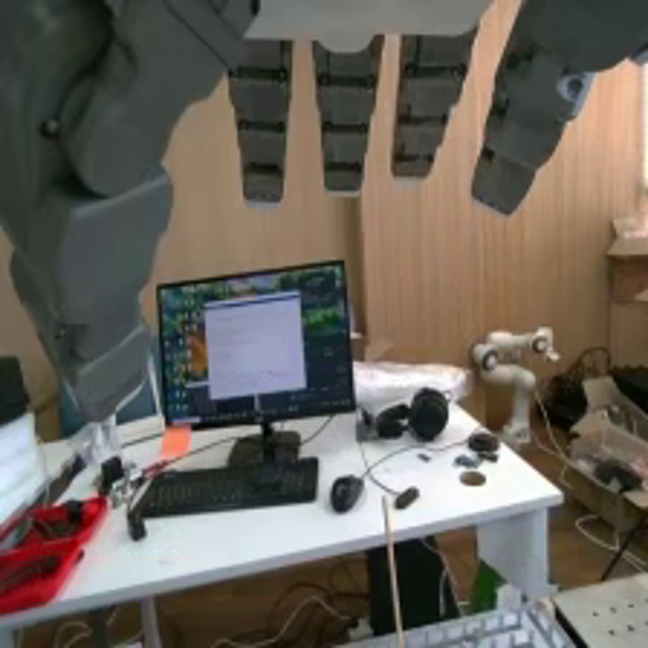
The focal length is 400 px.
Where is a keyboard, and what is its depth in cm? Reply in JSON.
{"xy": [229, 487], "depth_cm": 97.4}
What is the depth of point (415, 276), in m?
2.74
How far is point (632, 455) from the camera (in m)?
1.99
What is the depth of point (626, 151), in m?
2.96
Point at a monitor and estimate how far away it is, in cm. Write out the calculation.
Position in the image: (258, 348)
Edge pixels: (162, 361), (349, 345)
Size in the image = √((349 − 162)² + (361 − 345)²) = 188 px
True size ≈ 53.3 cm
Depth = focal length × true size / size in the image = 400 × 53.3 / 188 = 113.4 cm
